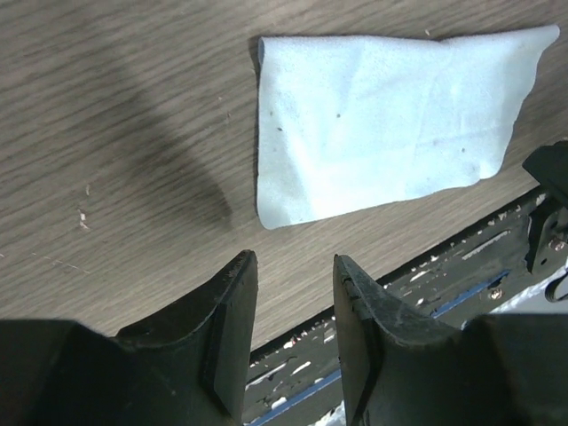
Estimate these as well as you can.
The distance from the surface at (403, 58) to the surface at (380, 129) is 28mm.
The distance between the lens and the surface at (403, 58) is 138mm.
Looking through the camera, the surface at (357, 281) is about 109mm away.
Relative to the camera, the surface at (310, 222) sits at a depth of 170mm.
